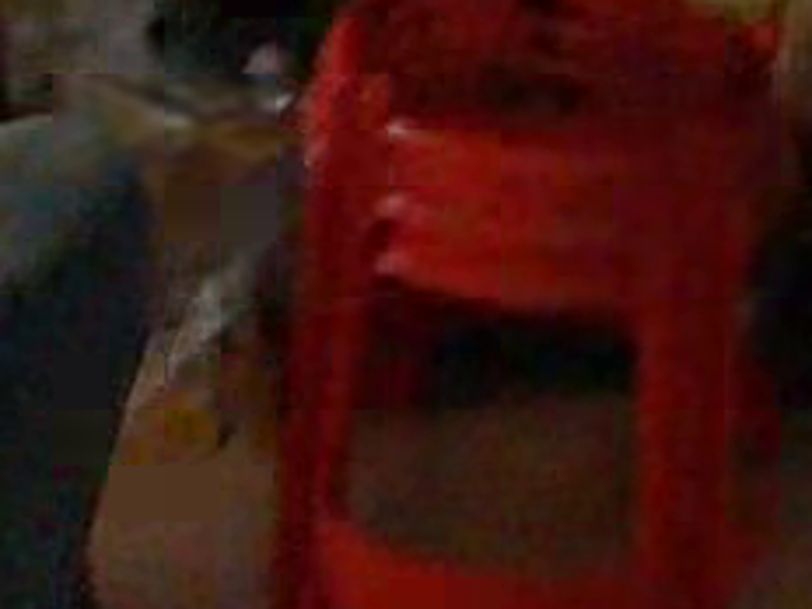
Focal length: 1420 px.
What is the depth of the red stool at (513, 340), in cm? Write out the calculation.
Physical span ≈ 30.0 cm
Endpoints: (291, 324), (751, 359)
Span in pixels = √((751 - 291)² + (359 - 324)²) = 461 px
Distance from the camera = focal length × physical span / span in pixels = 1420 × 30.0 / 461 = 92.4 cm
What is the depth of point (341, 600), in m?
0.982
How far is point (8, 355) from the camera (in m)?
0.072
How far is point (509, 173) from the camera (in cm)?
85.4
